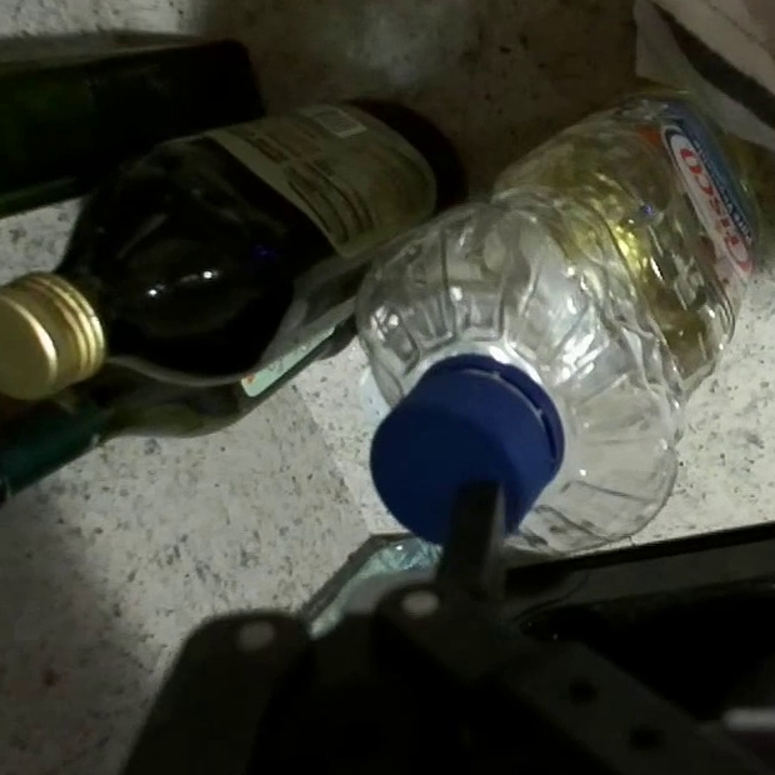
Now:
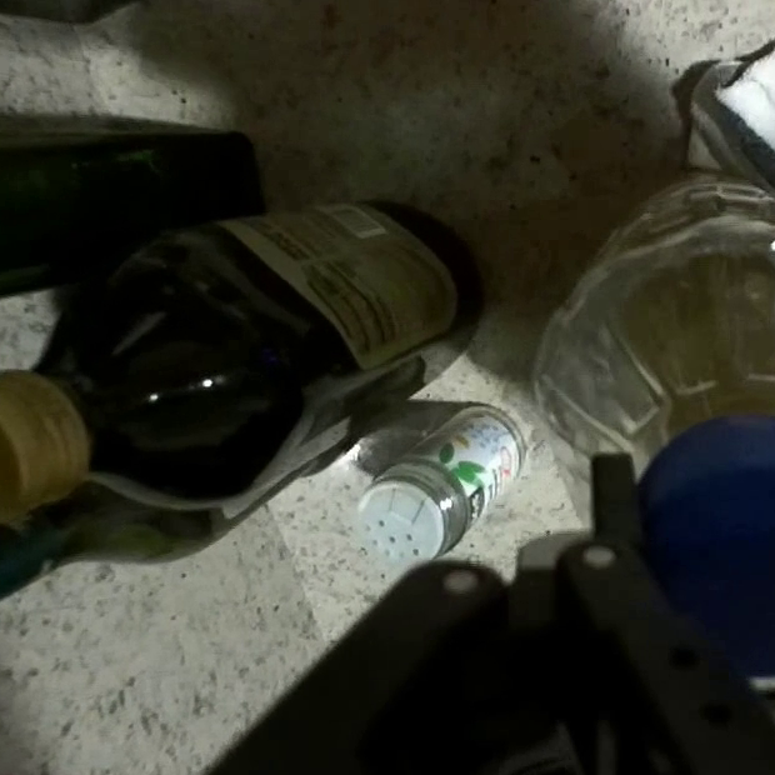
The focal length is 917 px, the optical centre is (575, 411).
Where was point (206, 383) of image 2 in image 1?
[203, 276]
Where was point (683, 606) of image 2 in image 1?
moved
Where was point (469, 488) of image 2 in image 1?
hidden
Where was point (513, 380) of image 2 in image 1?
hidden
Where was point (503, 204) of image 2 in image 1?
[478, 94]
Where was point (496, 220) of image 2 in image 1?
[474, 110]
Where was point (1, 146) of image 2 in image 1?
[14, 74]
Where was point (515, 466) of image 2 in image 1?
hidden
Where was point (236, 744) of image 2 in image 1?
on the gripper
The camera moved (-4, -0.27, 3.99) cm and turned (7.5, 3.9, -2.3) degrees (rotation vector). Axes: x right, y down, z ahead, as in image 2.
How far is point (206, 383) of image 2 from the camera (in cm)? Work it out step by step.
Match in image 1: (203, 276)
Lens distortion: small
Without the rotation = (203, 276) rotated by (-7.5, -3.9, 2.3) degrees = (137, 378)
Disparity in x = 137 - 206 = -69 px
Pixels from centre = 137 - 575 = -438 px
Depth = (focal length * move right - pixels from centre * move ahead) / disparity = (917 * (-4) - (-438) * 3.99) / (-69) = (-3668 - (-1747.62)) / (-69) = -1920.38 / (-69) = 27.8 cm
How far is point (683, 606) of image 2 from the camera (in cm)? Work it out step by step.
Match in image 1: it moved, so can't triangulate
Estimated depth: about 14.7 cm
